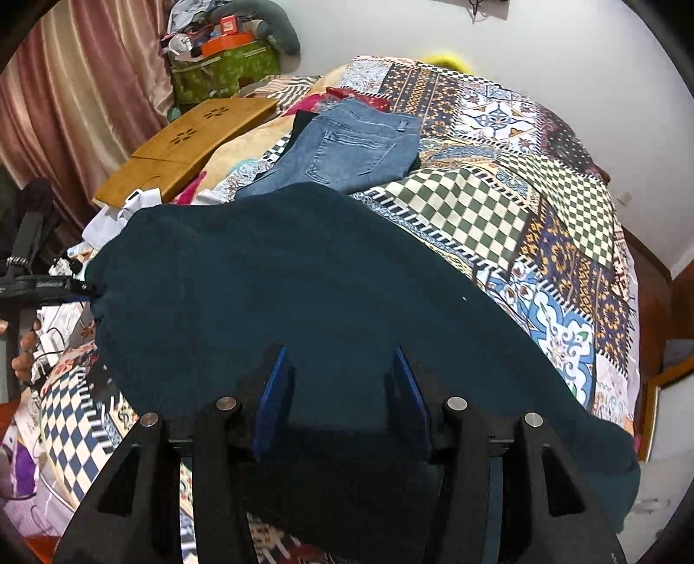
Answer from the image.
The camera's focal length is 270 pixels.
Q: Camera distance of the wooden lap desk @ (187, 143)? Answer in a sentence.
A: Seen from the camera, the wooden lap desk @ (187, 143) lies at a depth of 533 mm.
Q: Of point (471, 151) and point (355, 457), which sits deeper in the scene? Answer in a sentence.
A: Of the pair point (471, 151) and point (355, 457), the one farther out is point (471, 151).
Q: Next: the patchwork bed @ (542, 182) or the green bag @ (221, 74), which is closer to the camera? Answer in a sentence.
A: Depth-wise, of the patchwork bed @ (542, 182) and the green bag @ (221, 74), the nearer is the patchwork bed.
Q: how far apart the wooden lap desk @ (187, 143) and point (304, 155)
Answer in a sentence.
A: In the real scene, the wooden lap desk @ (187, 143) and point (304, 155) are separated by 398 mm, point to point.
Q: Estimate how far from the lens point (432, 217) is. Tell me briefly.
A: The scene depth at point (432, 217) is 271 mm.
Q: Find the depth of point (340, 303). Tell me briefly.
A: The distance from the camera to point (340, 303) is 176 mm.
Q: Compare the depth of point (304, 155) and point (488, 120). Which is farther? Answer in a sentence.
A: Given point (304, 155) and point (488, 120), the farther one from the lens is point (488, 120).
